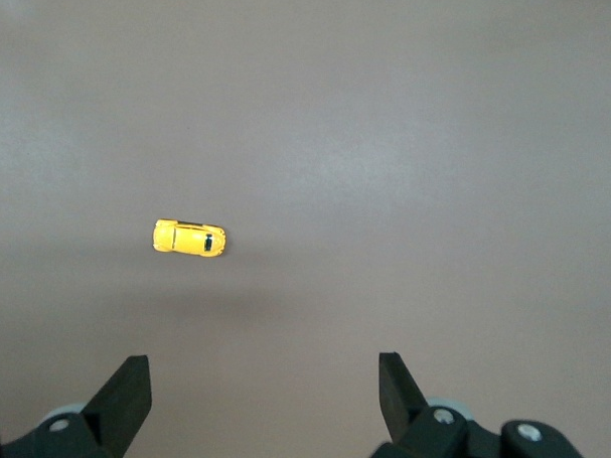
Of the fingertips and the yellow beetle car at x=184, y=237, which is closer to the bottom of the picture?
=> The fingertips are closer to the bottom edge than the yellow beetle car at x=184, y=237.
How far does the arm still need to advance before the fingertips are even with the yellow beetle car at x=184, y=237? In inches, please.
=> The yellow beetle car at x=184, y=237 is 15.4 inches ahead.
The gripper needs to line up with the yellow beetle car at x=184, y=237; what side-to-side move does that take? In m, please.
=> Estimate: 0.137 meters to the left.
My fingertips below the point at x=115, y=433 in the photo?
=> No.
